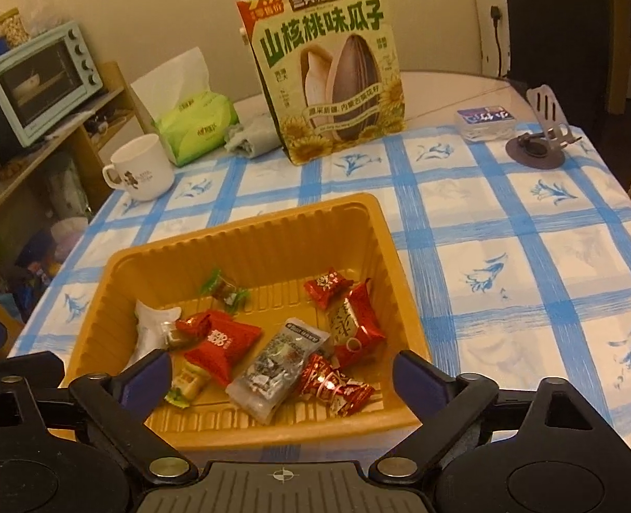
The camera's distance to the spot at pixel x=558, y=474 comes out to 49 mm.
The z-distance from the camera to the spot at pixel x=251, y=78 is 1179 mm.
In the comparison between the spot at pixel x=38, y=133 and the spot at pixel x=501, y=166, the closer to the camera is the spot at pixel x=501, y=166.
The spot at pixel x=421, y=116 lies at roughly 592 mm from the camera.
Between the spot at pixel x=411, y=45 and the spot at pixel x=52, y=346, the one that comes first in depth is the spot at pixel x=52, y=346.
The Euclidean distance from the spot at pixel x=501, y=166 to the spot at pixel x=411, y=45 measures 800 mm.
